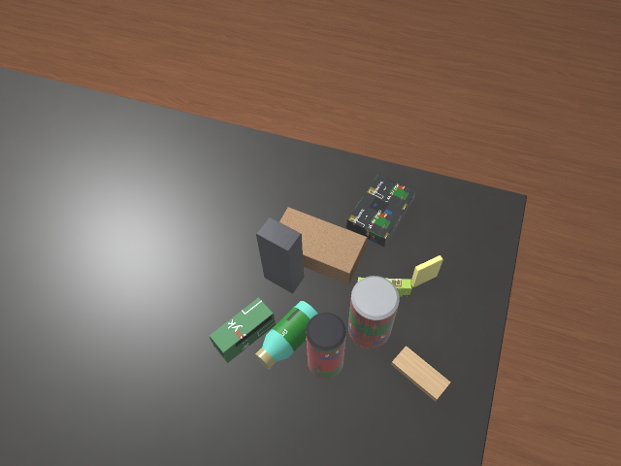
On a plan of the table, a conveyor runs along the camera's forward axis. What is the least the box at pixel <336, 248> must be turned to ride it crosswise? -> Roughly 25 degrees
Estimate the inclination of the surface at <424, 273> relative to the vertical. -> Roughly 1 degree
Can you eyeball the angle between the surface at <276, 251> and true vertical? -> Roughly 0 degrees
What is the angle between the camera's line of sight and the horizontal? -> Roughly 60 degrees
